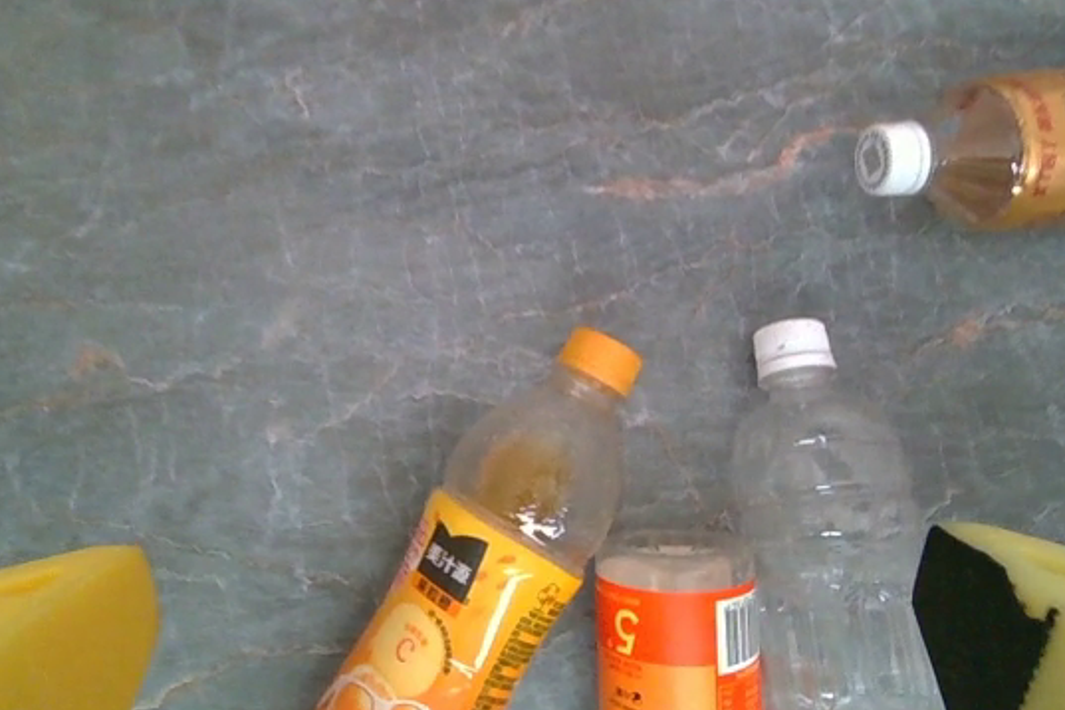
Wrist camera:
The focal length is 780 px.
1. To reach the orange label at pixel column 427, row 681, which way would the white cap at pixel column 895, row 151 need to slide across the image, right or left?
left
2. To reach the white cap at pixel column 895, row 151 in this image, which way should the orange label go vertically?
up
3. If the labelled bottle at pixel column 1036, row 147 were picked up and set down at the orange label, which way would it have moved across the image: left or right?
left
